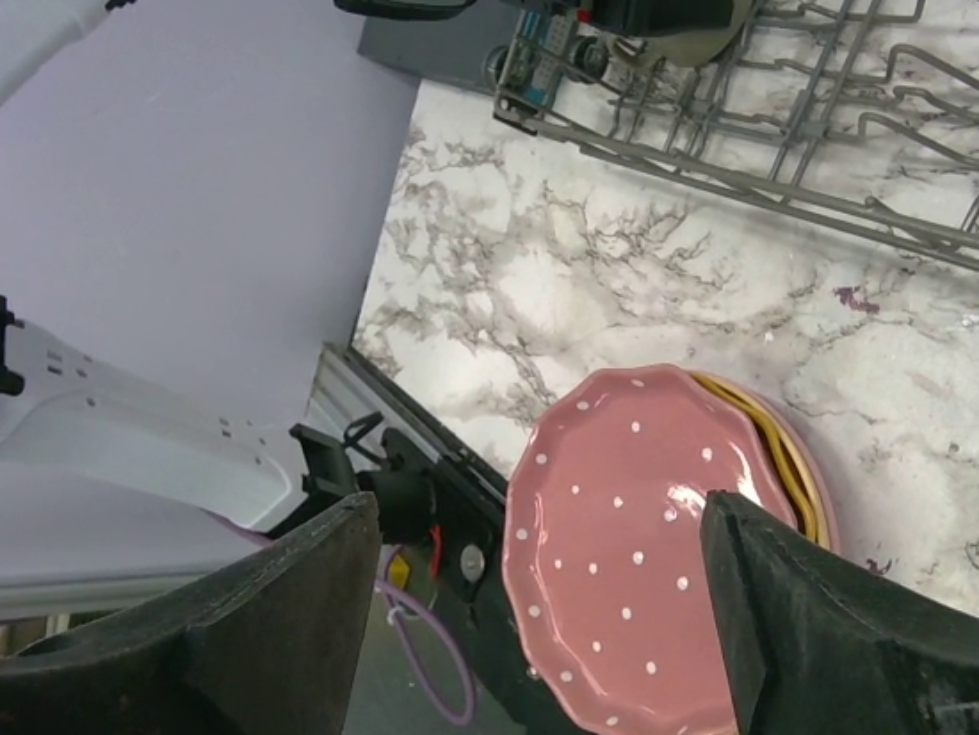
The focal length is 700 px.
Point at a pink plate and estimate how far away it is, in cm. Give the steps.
Pixel: (604, 570)
Endpoints: (588, 728), (688, 377)
Size in the image = sqrt((688 - 588)**2 + (728 - 377)**2) = 365 px
Physical size ~ 19.5 cm
Distance = focal length * physical size / size in the image = 700 * 19.5 / 365 = 37.4 cm
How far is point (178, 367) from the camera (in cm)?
72.5
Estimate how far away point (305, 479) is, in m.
0.498
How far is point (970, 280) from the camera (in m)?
0.308
